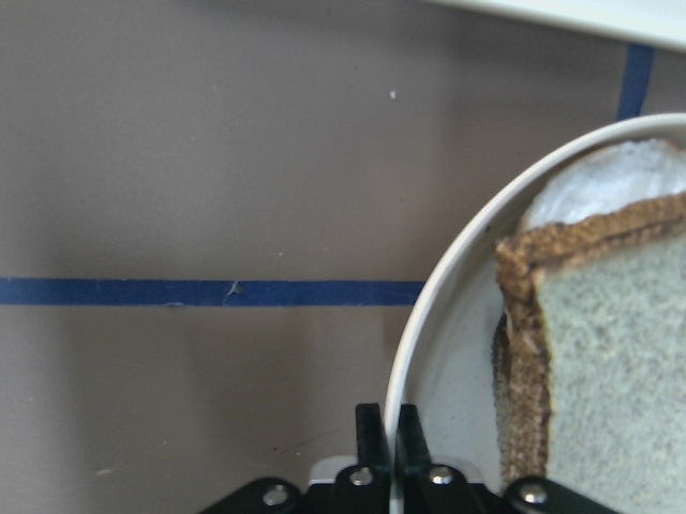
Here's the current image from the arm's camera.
How far is the point at (581,137) from me, looking through this camera? A rough figure will do.
Answer: 17 centimeters
closer one? the point at (205,470) / the point at (520,482)
Answer: The point at (520,482)
Say the depth of the point at (418,60). A rough figure will do.
Answer: 17 centimeters
camera to the point at (325,314) distance pls
A rough figure will do.
Answer: 19 centimeters
How far does the point at (492,228) lie from the point of view of this shot? A rough figure will do.
Answer: 18 centimeters
What's the depth of the point at (176,390) in this frame? A rough figure will do.
Answer: 19 centimeters
